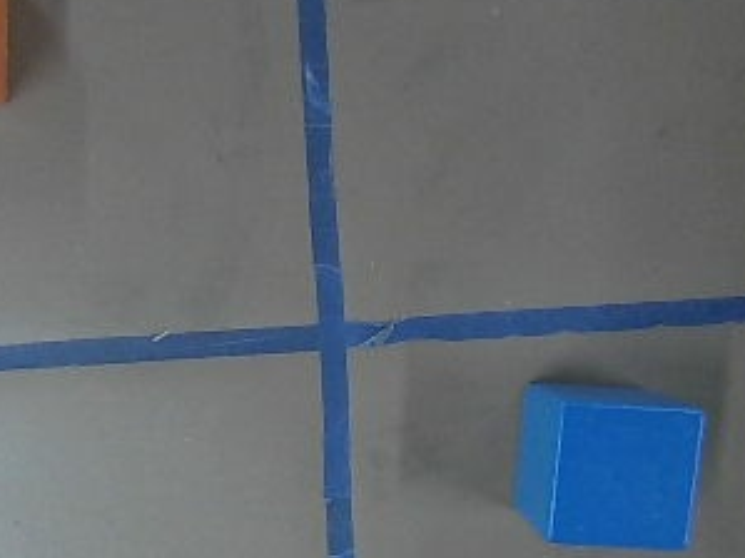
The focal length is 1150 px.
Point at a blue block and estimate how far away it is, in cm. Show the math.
Location: (609, 457)
Edges: (518, 459), (697, 475)
Span in pixels = sqrt((697 - 518)**2 + (475 - 459)**2) = 180 px
Real span ~ 6.3 cm
Distance = focal length * real span / span in pixels = 1150 * 6.3 / 180 = 40.2 cm
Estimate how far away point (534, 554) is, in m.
0.440
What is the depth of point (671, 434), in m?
0.381
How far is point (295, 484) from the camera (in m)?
0.438
